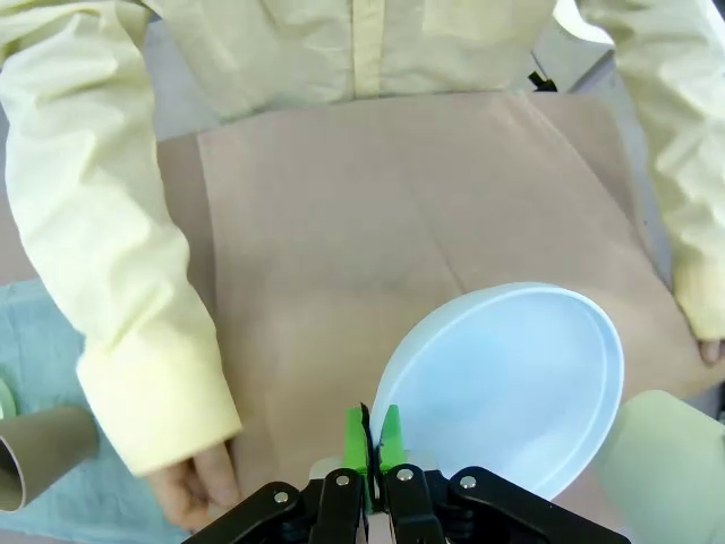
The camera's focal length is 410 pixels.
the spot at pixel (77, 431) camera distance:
13 inches
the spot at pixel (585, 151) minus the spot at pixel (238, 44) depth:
4 inches
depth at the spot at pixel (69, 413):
14 inches
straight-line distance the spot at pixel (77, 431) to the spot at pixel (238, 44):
16 inches
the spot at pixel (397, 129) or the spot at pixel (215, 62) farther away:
the spot at pixel (397, 129)
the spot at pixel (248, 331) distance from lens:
15 inches
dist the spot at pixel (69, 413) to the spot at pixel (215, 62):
15 inches
